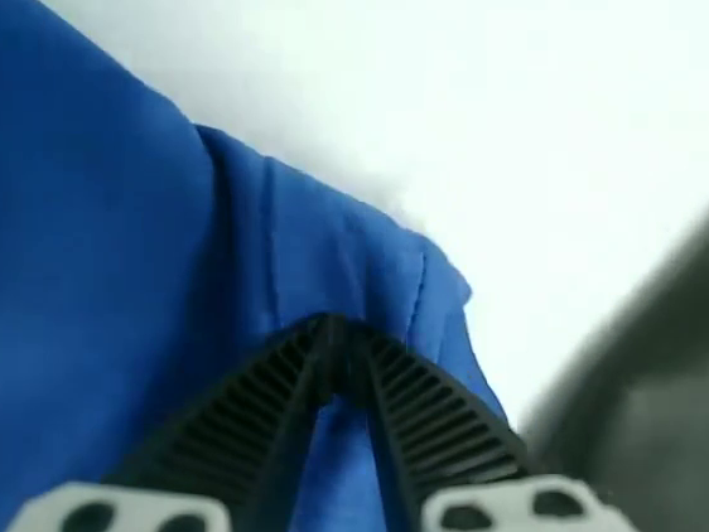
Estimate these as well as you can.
* **pixel (x=540, y=417) z distance from camera (centimeters):** 15.8
* **further back: pixel (x=480, y=480) or pixel (x=540, y=202):** pixel (x=540, y=202)
* **farther target (pixel (x=201, y=511), pixel (x=498, y=188)):** pixel (x=498, y=188)
* **Distance (pixel (x=540, y=202), pixel (x=498, y=188)) (centimeters):** 1.3
* **pixel (x=341, y=120) distance from lens (centimeters):** 14.2
